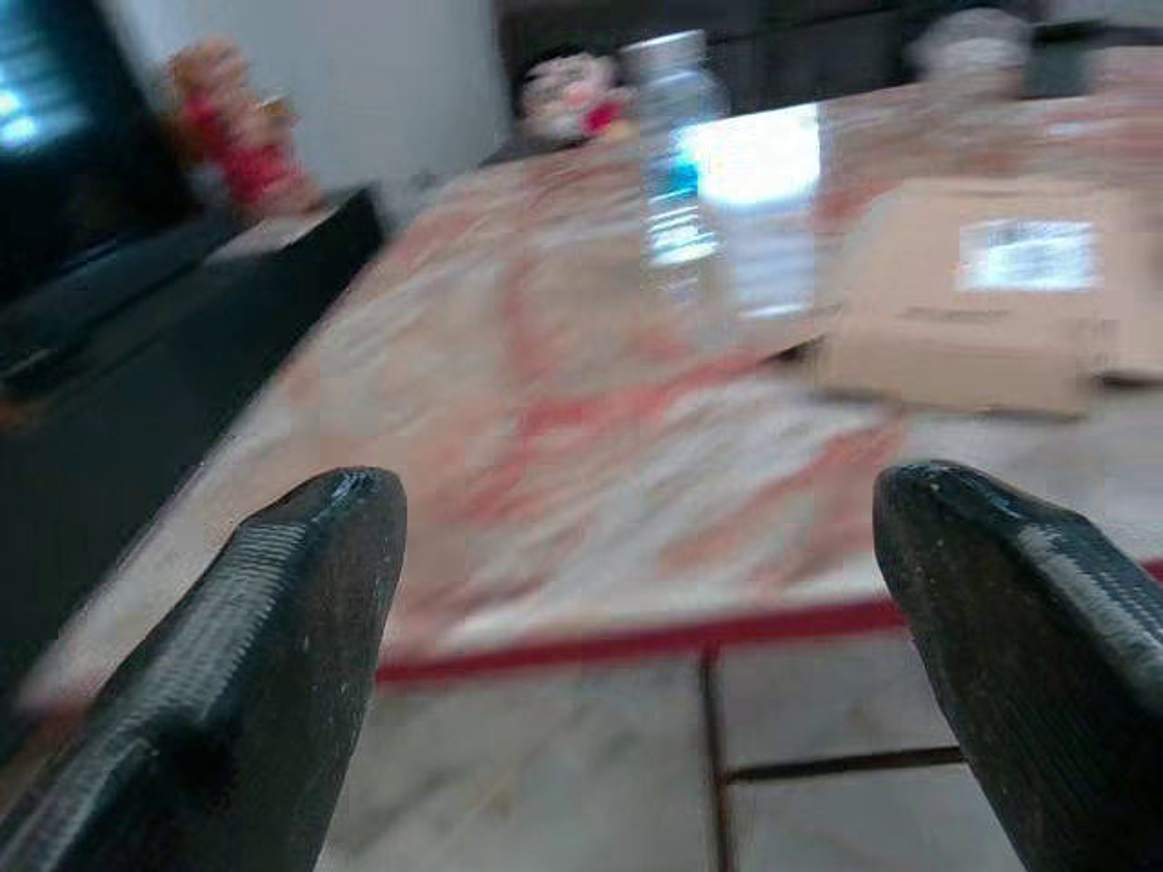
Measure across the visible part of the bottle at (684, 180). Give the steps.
Real span ~ 13.8 cm
Opposite edges: (668, 35), (694, 259)
Apparent span = sqrt((694 - 668)**2 + (259 - 35)**2) = 226 px
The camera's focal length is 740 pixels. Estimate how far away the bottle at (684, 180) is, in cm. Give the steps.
Distance from the camera = focal length * real span / apparent span = 740 * 13.8 / 226 = 45.2 cm
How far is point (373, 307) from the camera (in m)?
0.555
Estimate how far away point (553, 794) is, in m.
0.952
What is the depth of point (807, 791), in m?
0.912
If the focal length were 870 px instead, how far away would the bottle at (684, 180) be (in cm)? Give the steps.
Distance from the camera = focal length * real span / apparent span = 870 * 13.8 / 226 = 53.1 cm
